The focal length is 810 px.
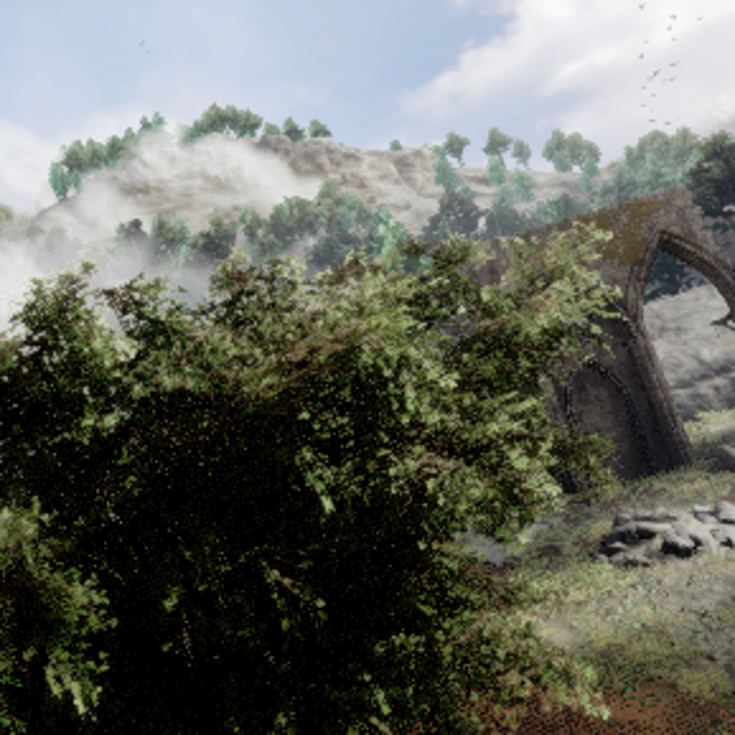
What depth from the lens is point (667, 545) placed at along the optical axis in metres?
24.2

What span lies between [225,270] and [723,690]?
12.3 meters

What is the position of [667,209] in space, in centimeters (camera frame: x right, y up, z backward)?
(1080, 620, -3330)

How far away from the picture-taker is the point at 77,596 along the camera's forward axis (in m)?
6.01

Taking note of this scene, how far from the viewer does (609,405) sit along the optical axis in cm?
3298

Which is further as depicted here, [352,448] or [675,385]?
[675,385]

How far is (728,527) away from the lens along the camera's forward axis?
24.7 m

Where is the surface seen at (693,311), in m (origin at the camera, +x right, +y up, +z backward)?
(16.92, 3.48, -49.12)

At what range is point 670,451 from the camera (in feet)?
108

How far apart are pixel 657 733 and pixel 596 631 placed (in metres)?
4.09

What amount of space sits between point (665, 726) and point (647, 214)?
20.9 metres

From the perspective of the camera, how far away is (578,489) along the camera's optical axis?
32034 millimetres

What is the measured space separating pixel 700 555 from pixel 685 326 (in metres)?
26.9

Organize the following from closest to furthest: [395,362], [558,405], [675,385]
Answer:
[395,362]
[558,405]
[675,385]

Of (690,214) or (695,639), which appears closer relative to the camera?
(695,639)

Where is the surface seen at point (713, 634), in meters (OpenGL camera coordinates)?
(6.98, -5.50, -20.12)

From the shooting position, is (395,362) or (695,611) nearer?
(395,362)

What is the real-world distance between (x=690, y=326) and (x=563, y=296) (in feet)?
130

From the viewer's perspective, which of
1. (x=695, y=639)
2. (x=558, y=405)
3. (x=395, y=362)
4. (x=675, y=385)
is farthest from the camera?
(x=675, y=385)

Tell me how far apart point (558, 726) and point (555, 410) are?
15860mm

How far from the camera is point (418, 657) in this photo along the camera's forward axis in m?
8.53

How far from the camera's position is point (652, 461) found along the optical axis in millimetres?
32770

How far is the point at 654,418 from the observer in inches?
1299
